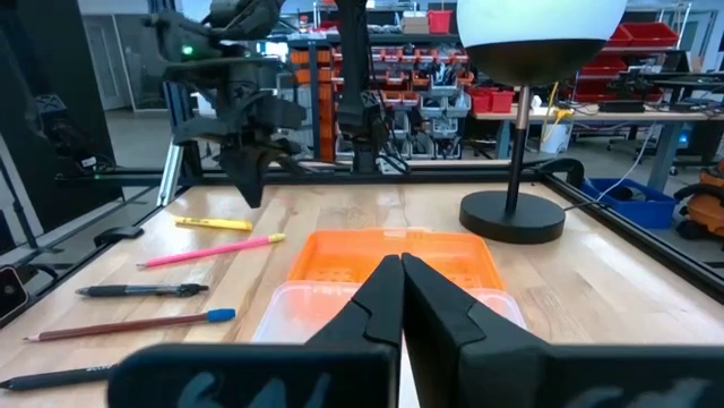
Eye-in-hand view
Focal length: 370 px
To bring the black pen located at (59, 379) horizontally closer to the lamp located at (532, 40), is moving it leftward in the image the wrong way?
(A) yes (B) no
(A)
Suppose the black pen located at (59, 379) is pushed on its right side, camera view. Does it slide toward the lamp located at (532, 40)?
(A) no (B) yes
(A)
Pick true or false: in the wrist camera view, the gripper is to the left of the pink pen located at (252, 243).
(A) true (B) false
(B)
Pulled directly away from the camera, would the black pen located at (59, 379) lead the way ahead of the lamp located at (532, 40)?
(A) yes (B) no
(B)
Assuming identical actual sizes, which would cover more pixels: the black pen located at (59, 379) or the pink pen located at (252, 243)?
(A) the pink pen (B) the black pen
(B)
